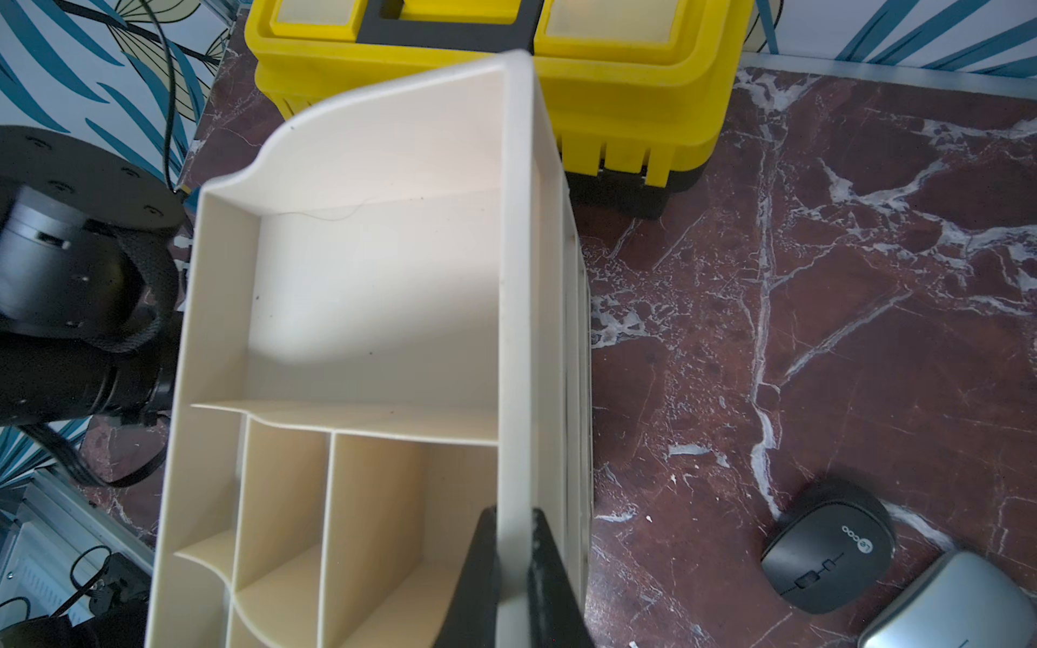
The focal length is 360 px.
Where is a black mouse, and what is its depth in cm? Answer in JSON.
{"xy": [833, 541], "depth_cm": 27.0}
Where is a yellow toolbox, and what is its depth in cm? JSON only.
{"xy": [635, 61], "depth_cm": 20.1}
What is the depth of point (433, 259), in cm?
15.5
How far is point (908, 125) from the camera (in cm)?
31.2
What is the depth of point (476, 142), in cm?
12.2
